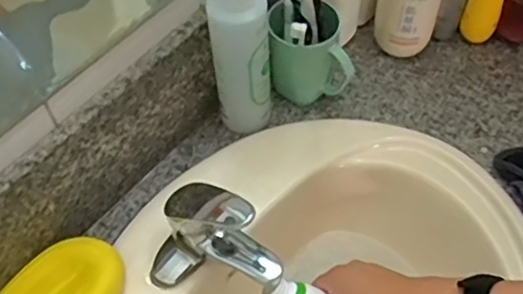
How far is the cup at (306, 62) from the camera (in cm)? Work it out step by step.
Edge pixels: (321, 3), (321, 97)
Real size ≈ 11.2 cm
Apparent size = 97 − 3 = 94 px
Focal length ≈ 620 px
Distance from the camera = focal length × real size ÷ apparent size = 620 × 11.2 ÷ 94 = 73.9 cm
